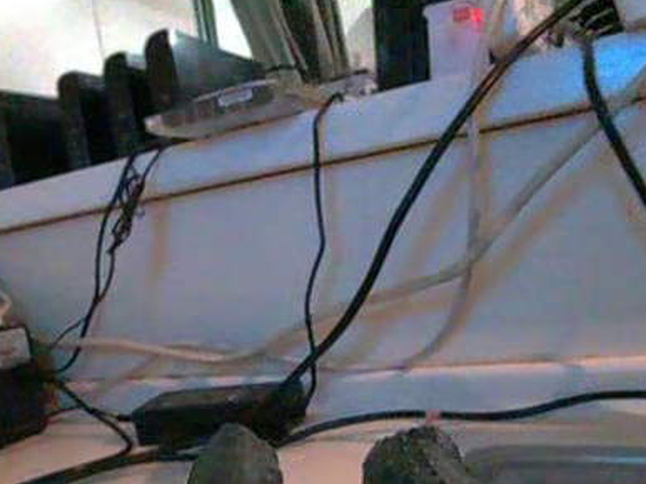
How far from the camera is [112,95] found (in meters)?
0.621

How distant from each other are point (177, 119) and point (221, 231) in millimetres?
99

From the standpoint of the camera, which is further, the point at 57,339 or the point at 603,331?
the point at 57,339

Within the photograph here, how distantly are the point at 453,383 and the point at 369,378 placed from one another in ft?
0.204

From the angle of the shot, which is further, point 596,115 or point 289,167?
point 289,167

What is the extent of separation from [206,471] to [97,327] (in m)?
0.566

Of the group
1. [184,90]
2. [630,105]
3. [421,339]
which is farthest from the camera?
[184,90]

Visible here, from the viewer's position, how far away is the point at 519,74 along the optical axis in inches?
16.87

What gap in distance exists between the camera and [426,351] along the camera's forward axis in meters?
0.487

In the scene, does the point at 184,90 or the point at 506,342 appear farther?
the point at 184,90

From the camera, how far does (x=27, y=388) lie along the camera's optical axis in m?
0.589

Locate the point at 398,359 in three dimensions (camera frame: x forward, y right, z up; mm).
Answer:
(497, 55, -89)

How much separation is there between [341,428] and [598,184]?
0.239 metres

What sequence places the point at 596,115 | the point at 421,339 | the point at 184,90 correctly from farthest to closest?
1. the point at 184,90
2. the point at 421,339
3. the point at 596,115

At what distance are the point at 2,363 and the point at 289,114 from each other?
13.30 inches

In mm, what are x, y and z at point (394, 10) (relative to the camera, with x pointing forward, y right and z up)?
(527, 53, 173)

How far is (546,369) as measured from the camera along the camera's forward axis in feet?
1.478

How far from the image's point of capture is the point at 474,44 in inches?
19.42

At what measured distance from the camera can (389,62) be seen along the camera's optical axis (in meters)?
0.525

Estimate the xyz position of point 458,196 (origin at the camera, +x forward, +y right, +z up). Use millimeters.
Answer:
(459, 90, 29)

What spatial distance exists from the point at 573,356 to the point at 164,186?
0.336 m

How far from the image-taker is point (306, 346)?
510 mm

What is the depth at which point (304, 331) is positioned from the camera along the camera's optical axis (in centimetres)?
51.2
